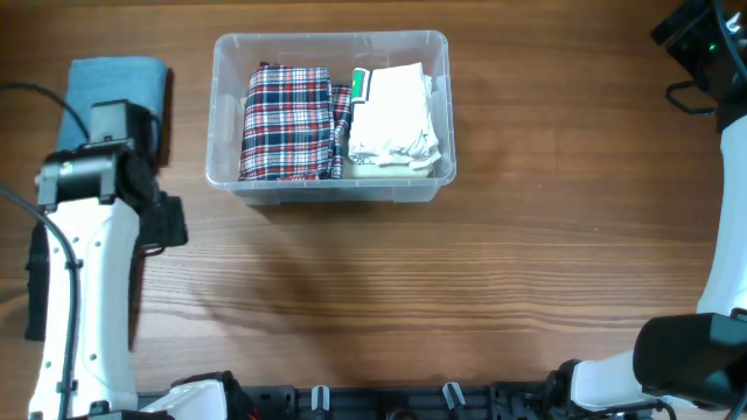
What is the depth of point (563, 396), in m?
0.698
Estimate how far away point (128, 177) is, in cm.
48.1
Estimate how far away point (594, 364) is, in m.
0.646
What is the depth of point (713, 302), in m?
0.427
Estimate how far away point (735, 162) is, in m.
0.462
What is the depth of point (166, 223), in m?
0.654
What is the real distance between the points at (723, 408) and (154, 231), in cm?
61.5
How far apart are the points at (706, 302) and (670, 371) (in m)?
0.064
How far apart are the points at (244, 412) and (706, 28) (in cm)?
74.2
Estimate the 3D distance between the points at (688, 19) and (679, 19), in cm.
0.9
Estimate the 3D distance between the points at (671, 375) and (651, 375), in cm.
2.3
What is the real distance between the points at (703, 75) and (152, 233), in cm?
65.3
